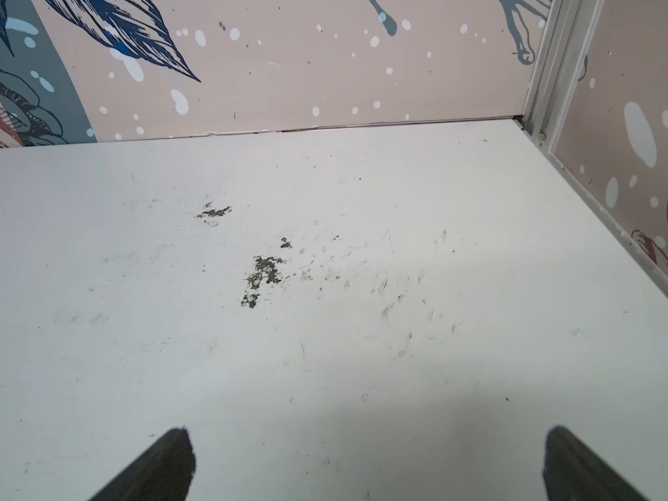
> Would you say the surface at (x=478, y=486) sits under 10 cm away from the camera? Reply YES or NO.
NO.
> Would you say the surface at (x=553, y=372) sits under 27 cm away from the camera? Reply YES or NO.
YES.
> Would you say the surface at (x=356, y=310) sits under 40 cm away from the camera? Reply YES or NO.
YES.
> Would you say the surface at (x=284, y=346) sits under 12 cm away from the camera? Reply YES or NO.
NO.
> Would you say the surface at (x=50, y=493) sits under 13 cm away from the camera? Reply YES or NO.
NO.
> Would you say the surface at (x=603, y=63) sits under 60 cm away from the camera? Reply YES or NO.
YES.
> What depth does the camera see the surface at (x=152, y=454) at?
~9 cm.
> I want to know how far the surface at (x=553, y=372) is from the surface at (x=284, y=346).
~16 cm.
